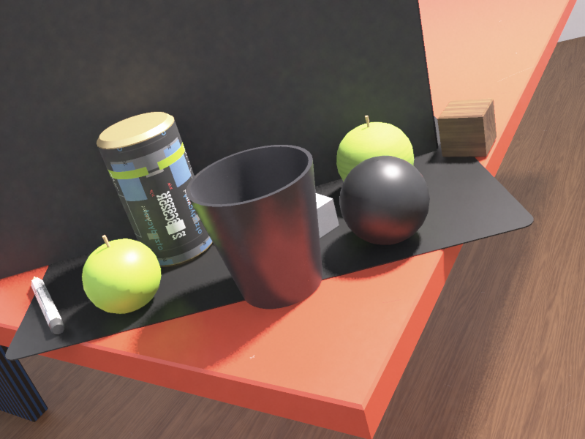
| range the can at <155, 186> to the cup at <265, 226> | 5in |
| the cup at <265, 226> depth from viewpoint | 16in |
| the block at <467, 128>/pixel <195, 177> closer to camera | pixel <195, 177> |
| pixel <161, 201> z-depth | 20in |
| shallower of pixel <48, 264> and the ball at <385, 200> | the ball at <385, 200> |
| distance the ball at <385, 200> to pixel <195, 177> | 5in |
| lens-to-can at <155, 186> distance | 19in |
